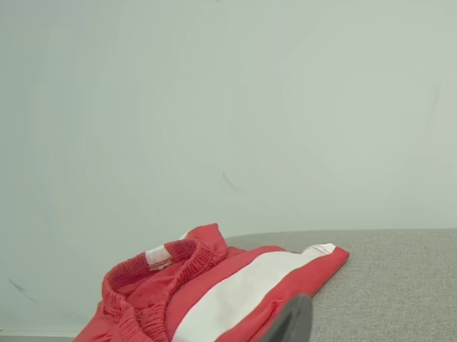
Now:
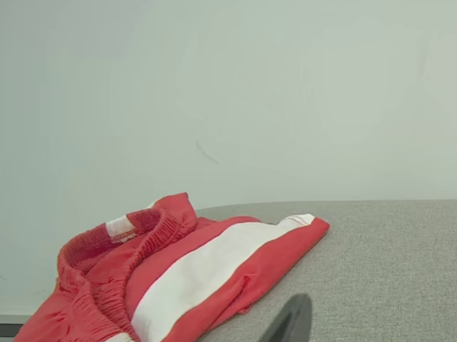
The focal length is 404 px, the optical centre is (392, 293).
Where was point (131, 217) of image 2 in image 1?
[168, 246]
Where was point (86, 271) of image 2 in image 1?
[127, 296]
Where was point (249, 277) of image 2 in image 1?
[277, 303]
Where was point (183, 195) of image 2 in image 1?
[214, 226]
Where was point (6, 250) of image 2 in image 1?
[39, 274]
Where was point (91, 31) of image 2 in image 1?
[130, 74]
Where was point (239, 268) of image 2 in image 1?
[268, 294]
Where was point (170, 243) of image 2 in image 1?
[204, 271]
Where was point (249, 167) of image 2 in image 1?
[271, 198]
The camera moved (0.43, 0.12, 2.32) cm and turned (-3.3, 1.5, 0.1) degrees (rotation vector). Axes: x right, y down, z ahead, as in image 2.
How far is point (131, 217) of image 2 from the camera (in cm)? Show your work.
Same point in image 1: (168, 246)
Lens distortion: too large to triangulate
Depth by eye ≈ 32.9 cm
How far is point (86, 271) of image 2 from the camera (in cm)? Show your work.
Same point in image 1: (127, 296)
Lens distortion: too large to triangulate
Depth by eye ≈ 30.8 cm
